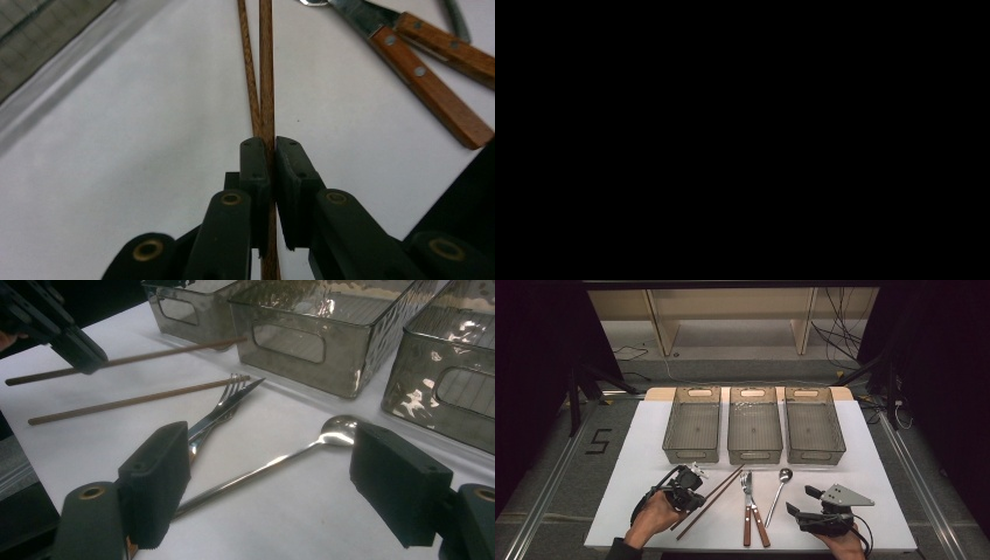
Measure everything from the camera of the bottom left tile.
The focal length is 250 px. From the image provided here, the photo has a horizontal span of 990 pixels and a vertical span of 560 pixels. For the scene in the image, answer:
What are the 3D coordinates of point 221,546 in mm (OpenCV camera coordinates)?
(-17, 83, 166)

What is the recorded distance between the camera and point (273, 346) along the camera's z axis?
0.876 feet

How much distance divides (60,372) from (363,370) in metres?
0.313

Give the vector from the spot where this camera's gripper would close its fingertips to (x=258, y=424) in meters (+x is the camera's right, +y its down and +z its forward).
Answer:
(0.002, -0.003, 0.129)

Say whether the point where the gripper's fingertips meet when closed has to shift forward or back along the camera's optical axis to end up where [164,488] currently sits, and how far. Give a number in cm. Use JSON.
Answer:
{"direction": "back", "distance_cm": 3.8}

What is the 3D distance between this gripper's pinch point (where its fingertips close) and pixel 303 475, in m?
0.097

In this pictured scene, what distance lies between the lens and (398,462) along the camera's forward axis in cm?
7.4

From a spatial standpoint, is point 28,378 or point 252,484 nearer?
point 252,484

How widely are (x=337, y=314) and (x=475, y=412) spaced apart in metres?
0.260

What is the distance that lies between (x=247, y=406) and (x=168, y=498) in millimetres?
189

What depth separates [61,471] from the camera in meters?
0.231

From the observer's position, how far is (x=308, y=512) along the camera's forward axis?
17.5 cm

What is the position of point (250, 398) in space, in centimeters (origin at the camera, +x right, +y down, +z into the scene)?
(0.4, -2.3, 26.9)

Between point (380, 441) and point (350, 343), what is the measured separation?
148 millimetres

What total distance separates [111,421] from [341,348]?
240 mm

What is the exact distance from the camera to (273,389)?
10.79 inches

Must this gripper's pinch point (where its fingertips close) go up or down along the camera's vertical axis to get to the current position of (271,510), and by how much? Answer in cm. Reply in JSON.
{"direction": "down", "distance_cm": 5.7}

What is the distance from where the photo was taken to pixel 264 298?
0.315 m

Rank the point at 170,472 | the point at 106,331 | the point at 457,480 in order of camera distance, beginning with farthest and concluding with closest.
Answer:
the point at 106,331
the point at 457,480
the point at 170,472

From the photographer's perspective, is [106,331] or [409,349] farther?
[106,331]

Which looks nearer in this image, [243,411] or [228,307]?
[243,411]

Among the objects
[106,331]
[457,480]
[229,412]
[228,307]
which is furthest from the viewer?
[106,331]

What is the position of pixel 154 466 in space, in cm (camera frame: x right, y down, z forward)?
(-2.5, 1.3, 6.9)

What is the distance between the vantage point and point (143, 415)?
0.272 meters

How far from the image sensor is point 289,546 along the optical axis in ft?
0.528

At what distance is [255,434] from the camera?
0.232 metres

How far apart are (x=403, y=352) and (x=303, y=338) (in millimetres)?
84
